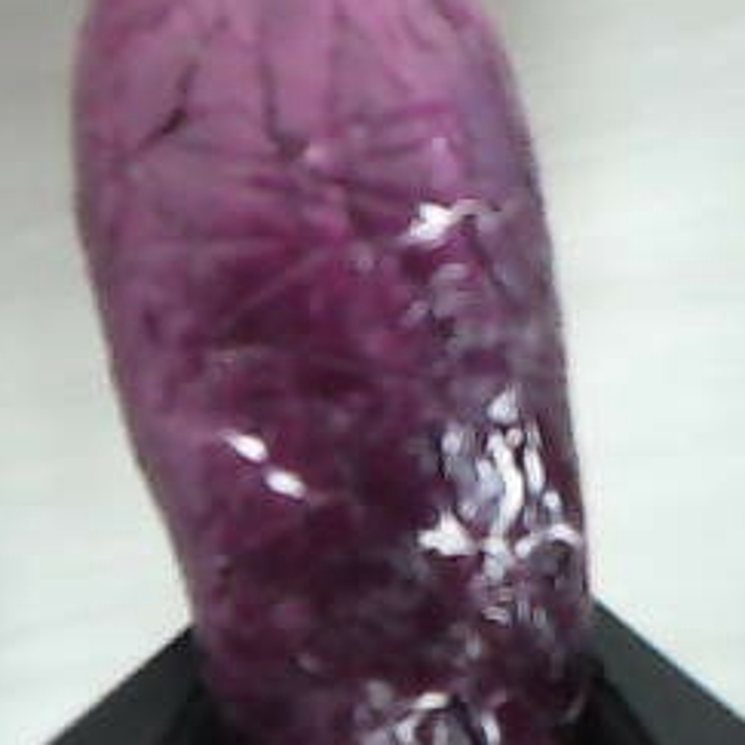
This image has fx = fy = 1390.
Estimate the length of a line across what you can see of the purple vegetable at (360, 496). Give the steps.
Actual size ≈ 2.9 cm
Endpoints: (171, 534), (571, 454)
Size in the image = √((571 − 171)² + (534 − 454)²) = 408 px
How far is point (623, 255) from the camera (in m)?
0.22
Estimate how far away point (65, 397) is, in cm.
20.2
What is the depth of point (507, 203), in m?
0.09
